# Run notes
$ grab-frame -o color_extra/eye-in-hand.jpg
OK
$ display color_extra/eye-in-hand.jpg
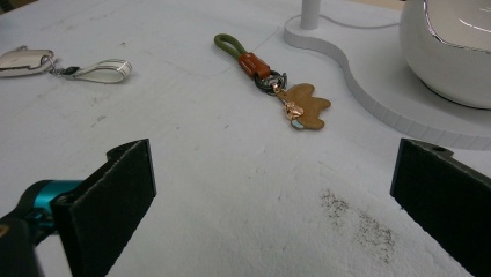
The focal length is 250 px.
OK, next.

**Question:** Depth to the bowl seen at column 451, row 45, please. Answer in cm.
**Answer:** 15.5 centimetres

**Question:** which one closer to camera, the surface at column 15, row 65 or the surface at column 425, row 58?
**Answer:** The surface at column 425, row 58

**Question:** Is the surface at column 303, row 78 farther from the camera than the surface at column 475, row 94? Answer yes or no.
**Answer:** Yes

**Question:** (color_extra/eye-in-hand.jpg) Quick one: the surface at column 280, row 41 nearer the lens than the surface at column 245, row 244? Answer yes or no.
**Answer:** No

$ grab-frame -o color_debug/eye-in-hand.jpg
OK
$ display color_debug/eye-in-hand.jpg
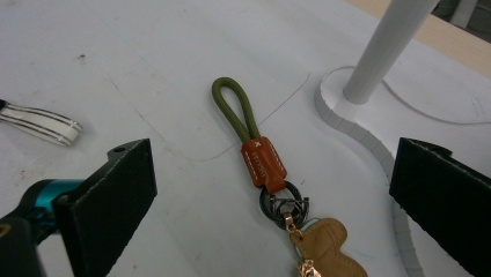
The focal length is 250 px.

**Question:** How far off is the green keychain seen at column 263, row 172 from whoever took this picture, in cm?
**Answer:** 16.8 centimetres

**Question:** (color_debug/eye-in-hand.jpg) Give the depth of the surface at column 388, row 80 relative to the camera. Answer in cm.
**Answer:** 20.8 centimetres

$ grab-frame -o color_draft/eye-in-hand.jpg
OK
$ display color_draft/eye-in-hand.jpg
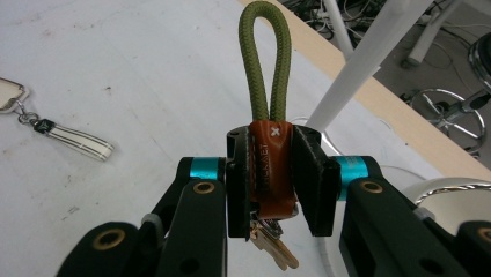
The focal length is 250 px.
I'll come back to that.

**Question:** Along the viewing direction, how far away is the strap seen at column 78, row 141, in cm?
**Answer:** 25.1 centimetres

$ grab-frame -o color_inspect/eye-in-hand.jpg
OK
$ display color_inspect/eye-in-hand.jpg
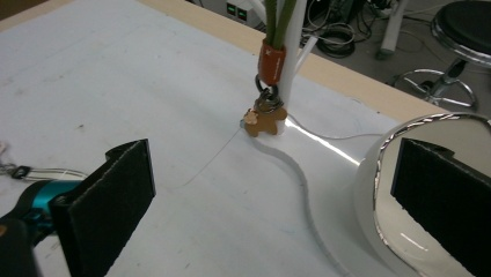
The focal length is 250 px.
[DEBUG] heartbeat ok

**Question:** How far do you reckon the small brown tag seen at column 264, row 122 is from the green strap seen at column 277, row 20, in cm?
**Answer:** 11.4 centimetres

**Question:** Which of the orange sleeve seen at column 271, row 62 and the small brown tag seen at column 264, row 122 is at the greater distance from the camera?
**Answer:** The small brown tag

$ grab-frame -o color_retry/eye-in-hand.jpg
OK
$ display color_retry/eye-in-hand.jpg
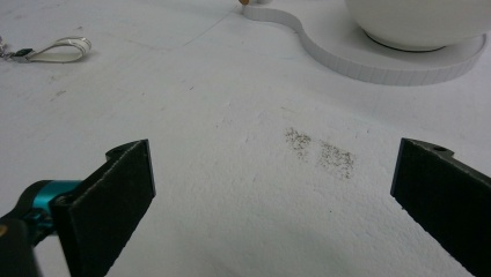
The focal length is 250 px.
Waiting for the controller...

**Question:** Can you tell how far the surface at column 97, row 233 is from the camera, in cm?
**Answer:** 6.2 centimetres

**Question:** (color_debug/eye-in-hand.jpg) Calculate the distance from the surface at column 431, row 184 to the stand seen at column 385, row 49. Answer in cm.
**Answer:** 10.2 centimetres

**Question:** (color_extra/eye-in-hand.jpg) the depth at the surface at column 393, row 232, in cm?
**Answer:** 15.3 centimetres

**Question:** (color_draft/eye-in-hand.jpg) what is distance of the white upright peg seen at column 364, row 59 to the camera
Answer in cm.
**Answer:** 16.7 centimetres

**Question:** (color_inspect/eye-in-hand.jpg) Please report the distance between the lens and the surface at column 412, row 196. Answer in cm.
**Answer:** 8.7 centimetres

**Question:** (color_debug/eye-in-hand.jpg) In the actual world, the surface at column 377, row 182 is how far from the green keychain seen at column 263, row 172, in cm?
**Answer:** 8.2 centimetres

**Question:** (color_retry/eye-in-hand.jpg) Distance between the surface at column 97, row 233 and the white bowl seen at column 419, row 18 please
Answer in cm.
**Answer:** 22.7 centimetres

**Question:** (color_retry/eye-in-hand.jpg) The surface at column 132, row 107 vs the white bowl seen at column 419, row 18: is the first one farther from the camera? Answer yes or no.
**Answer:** Yes

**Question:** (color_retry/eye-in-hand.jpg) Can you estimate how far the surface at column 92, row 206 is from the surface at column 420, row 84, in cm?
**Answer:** 24.1 centimetres

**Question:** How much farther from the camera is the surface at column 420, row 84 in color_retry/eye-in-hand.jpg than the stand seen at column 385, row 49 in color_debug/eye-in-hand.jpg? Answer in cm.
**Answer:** 5.7 centimetres

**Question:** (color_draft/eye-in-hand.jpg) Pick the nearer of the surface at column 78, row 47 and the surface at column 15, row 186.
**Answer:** The surface at column 15, row 186

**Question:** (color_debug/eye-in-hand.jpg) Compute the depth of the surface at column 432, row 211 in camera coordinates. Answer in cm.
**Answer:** 7.8 centimetres

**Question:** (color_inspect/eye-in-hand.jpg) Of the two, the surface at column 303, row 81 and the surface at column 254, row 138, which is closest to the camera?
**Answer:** The surface at column 254, row 138

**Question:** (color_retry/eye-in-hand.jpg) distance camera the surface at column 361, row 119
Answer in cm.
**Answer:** 18.8 centimetres

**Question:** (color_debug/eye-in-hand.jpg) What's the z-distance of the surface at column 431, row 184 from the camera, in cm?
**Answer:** 7.8 centimetres

